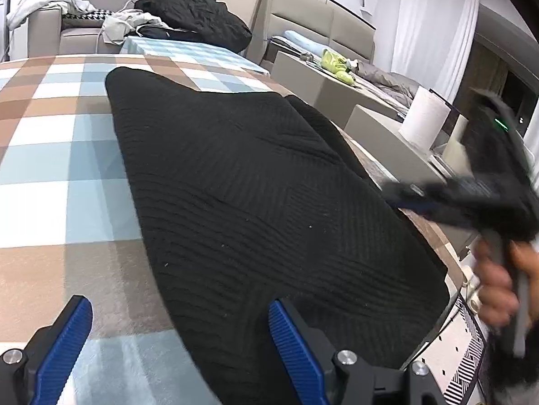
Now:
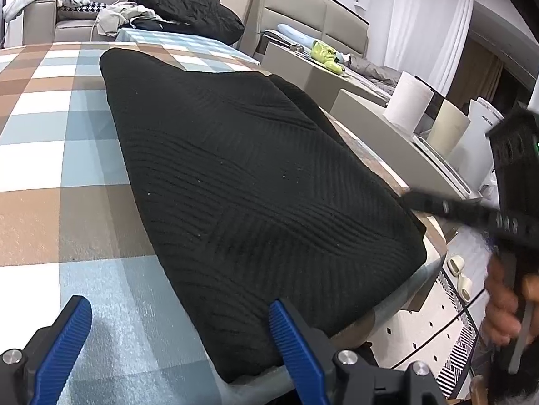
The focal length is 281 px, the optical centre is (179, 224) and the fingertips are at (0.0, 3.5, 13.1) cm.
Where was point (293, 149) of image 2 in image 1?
[321, 191]
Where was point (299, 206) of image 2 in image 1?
[327, 265]
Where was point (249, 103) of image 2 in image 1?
[268, 132]
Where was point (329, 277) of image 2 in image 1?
[360, 346]
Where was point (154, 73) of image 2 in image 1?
[164, 97]
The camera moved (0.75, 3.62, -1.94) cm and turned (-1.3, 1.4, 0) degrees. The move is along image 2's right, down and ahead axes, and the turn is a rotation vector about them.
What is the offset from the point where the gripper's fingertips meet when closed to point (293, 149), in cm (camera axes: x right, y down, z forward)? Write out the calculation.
Same point in image 1: (321, 191)
Lens distortion: too large to triangulate
Depth by eye ~ 24.9 cm
Right of the camera ~ 11.1 cm
Down from the camera ~ -7.2 cm
Offset = (right, down, depth) - fingertips = (11.1, -7.2, 24.9) - (0.0, 3.5, 13.1) = (11.1, -10.7, 11.8) cm
If I closed now, would that point be between the fingertips? no
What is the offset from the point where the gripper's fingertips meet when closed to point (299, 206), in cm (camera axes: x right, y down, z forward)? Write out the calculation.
Same point in image 1: (327, 265)
Lens distortion: too large to triangulate
Depth by eye ~ 18.9 cm
Right of the camera ~ 8.7 cm
Down from the camera ~ -1.3 cm
Offset = (right, down, depth) - fingertips = (8.7, -1.3, 18.9) - (0.0, 3.5, 13.1) = (8.7, -4.8, 5.8) cm
If I closed now, would that point be between the fingertips? no
